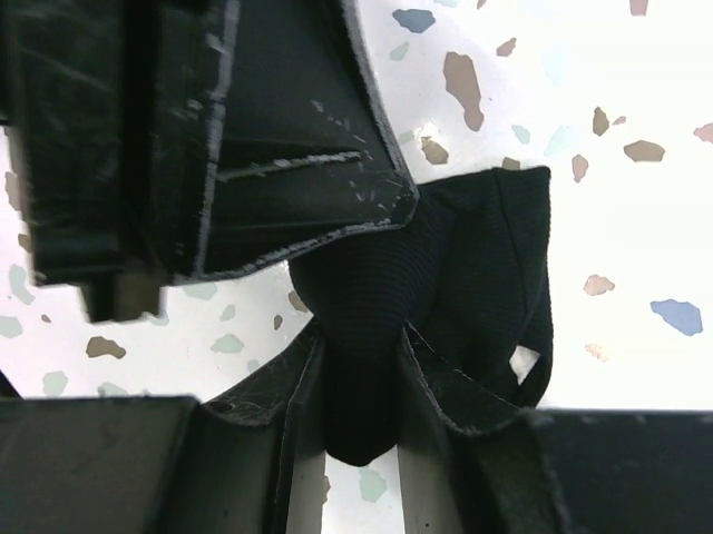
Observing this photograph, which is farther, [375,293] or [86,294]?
[375,293]

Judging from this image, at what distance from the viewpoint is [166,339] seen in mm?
188

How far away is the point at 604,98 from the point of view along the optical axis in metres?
0.16

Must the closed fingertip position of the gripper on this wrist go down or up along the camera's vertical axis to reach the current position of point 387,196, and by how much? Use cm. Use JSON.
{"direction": "up", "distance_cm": 4.0}

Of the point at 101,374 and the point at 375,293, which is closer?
the point at 375,293

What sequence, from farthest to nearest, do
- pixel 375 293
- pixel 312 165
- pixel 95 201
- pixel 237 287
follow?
1. pixel 237 287
2. pixel 375 293
3. pixel 312 165
4. pixel 95 201

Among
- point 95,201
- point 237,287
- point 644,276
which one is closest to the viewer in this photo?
point 95,201

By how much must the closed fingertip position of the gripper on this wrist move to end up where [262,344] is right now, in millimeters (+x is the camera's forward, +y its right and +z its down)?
(33, -41, 11)

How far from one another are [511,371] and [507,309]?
0.03 metres

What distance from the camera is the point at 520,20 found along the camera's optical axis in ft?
0.53

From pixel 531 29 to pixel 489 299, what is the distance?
0.335 ft

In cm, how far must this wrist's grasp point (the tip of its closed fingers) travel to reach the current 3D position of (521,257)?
6.2

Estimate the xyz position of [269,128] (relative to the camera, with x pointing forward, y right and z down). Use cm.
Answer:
(9.0, -2.0, -3.0)

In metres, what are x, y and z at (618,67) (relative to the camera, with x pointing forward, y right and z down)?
(0.157, 0.092, -0.075)

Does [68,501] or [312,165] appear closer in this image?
[68,501]

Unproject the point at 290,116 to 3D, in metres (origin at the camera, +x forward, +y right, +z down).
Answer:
(0.092, -0.016, -0.033)

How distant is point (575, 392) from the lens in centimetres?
16.5

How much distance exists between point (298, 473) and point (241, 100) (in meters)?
0.07

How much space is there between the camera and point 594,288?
162 millimetres

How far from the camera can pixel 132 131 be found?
6.4 centimetres

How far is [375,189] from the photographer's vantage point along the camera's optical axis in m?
0.12

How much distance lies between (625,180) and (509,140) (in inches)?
1.74

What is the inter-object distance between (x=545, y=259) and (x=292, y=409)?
118 mm

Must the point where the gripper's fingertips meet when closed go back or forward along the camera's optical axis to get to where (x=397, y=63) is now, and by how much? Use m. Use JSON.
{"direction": "forward", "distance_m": 0.020}

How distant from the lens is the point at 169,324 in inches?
7.40

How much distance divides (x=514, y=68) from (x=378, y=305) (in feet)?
0.35

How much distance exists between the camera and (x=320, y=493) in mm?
110
